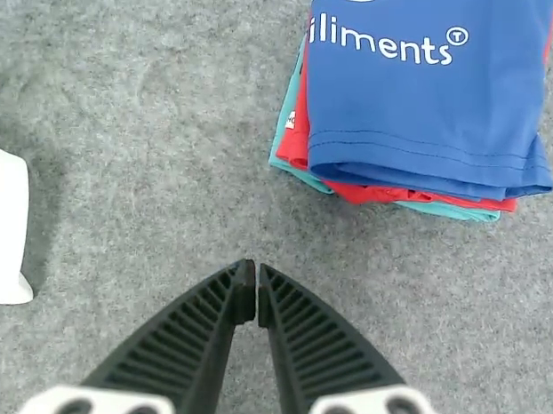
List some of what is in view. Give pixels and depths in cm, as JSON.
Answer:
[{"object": "blue shirt", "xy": [426, 91], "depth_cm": 21.5}]

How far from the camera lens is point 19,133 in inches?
9.37

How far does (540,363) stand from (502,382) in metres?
0.03

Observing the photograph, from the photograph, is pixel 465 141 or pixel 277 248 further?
pixel 277 248

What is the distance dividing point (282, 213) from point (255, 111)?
70 millimetres

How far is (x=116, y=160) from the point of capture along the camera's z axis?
0.24m

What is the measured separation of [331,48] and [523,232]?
0.18 metres

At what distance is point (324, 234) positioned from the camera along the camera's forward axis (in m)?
0.25

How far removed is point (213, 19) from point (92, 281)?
0.609ft

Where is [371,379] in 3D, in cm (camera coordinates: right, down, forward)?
(1.9, 3.6, 8.3)

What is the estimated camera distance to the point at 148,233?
0.770ft

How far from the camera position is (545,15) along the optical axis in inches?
9.14

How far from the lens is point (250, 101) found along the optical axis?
0.26 m

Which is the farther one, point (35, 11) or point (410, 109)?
point (35, 11)

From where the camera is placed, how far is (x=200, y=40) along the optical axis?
0.27 meters

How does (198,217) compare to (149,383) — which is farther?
(198,217)

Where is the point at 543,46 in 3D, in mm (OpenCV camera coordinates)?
(152, -91, 225)

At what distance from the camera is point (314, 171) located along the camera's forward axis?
20.4 cm
